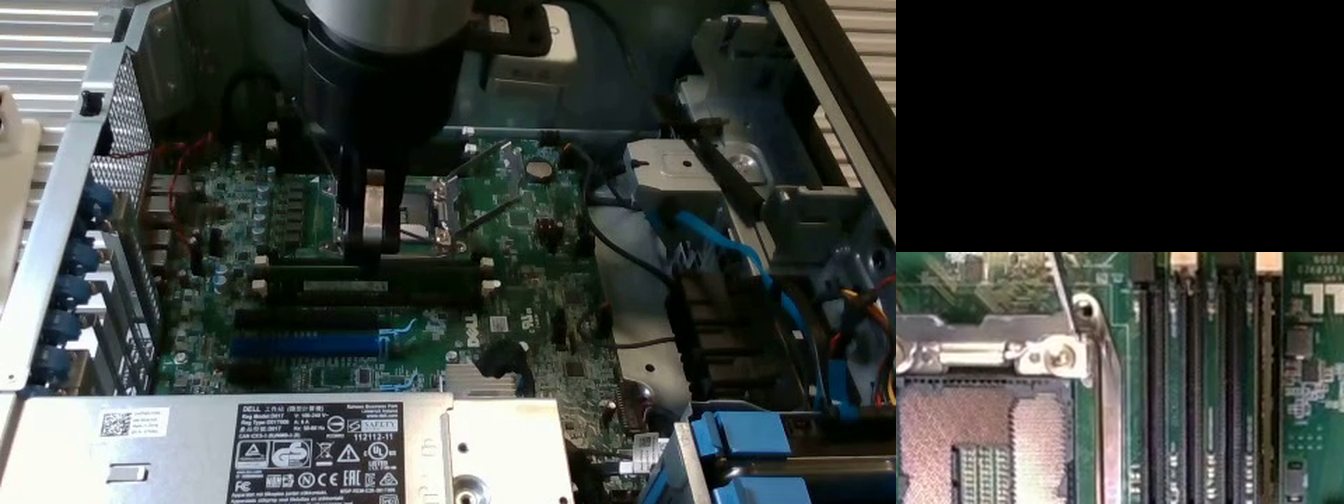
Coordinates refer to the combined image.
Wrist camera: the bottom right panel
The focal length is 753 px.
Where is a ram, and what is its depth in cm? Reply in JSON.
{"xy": [1266, 447], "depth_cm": 19.7}
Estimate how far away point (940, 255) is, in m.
0.204
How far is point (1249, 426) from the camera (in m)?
0.199
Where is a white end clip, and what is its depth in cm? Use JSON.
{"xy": [1270, 256], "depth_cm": 17.9}
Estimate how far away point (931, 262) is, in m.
0.205
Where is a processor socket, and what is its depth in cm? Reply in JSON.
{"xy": [980, 476], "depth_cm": 20.7}
